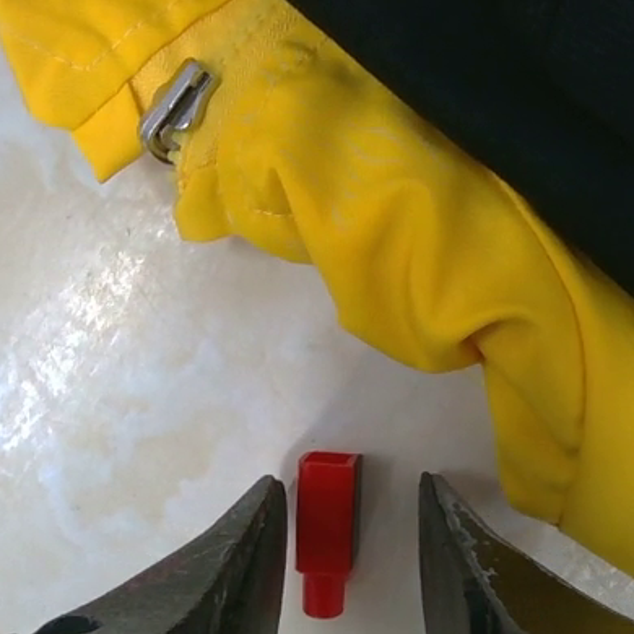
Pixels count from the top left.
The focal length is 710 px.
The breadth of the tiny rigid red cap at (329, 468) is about 0.012 meters.
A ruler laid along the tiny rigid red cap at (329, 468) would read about 0.035 meters.
